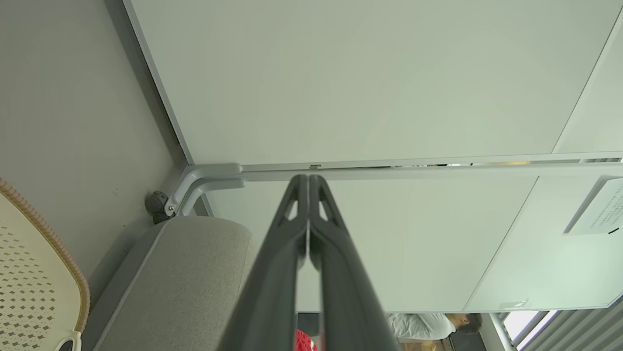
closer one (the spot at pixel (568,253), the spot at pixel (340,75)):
the spot at pixel (340,75)
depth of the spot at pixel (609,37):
0.664 metres
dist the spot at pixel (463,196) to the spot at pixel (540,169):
0.241 metres
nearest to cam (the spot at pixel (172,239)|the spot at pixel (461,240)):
the spot at pixel (172,239)
